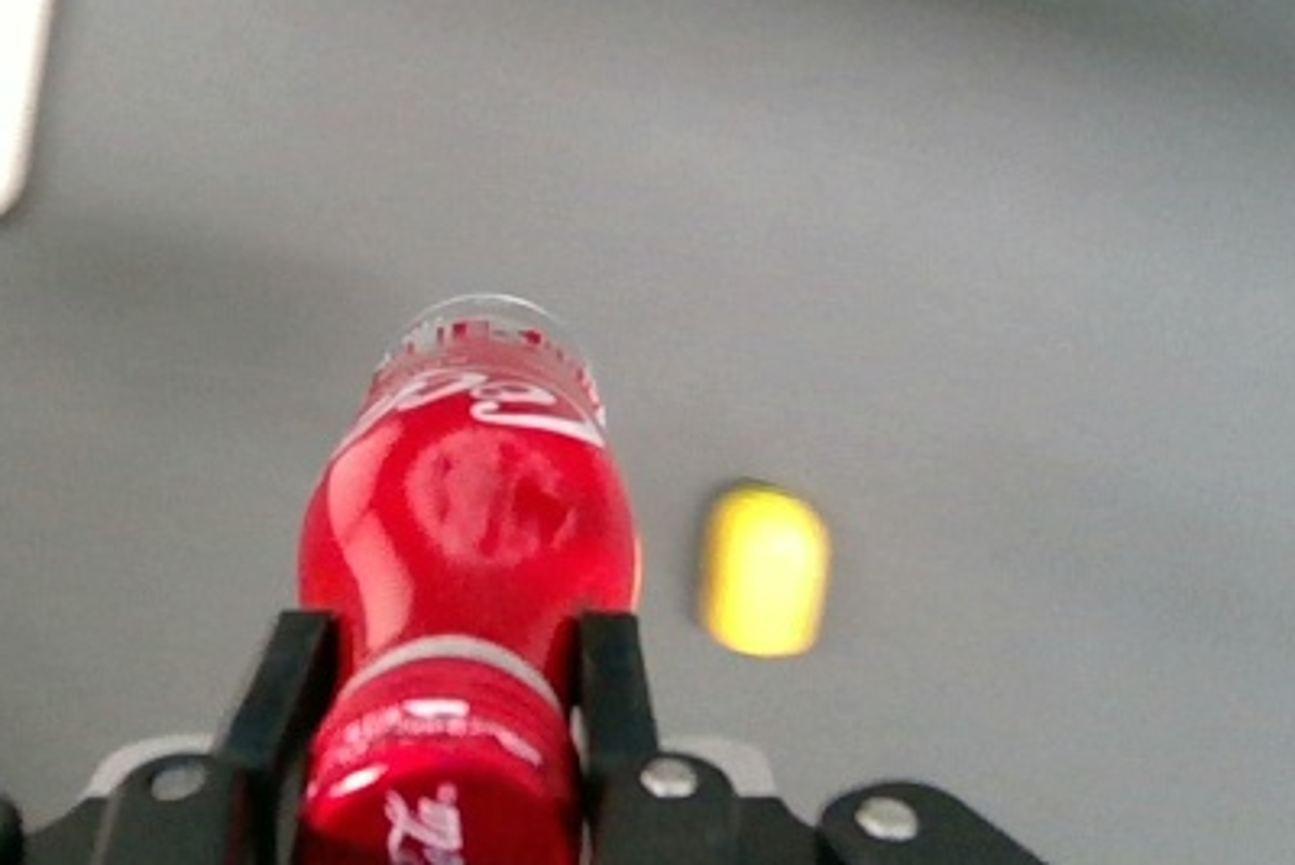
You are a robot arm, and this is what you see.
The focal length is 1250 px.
Q1. In a mirrored copy of this image, which would be further right, the bottle at pixel (451, 694) or the lemon at pixel (762, 571)?
A1. the bottle

Q2. To push the bottle at pixel (451, 694) toward the lemon at pixel (762, 571), should I put my hand on the left or right side of the bottle at pixel (451, 694), as seen from the camera?
A2. left

Q3. If a flash went off at the camera, which object would its light reach last, the lemon at pixel (762, 571) or the bottle at pixel (451, 694)?
A3. the lemon

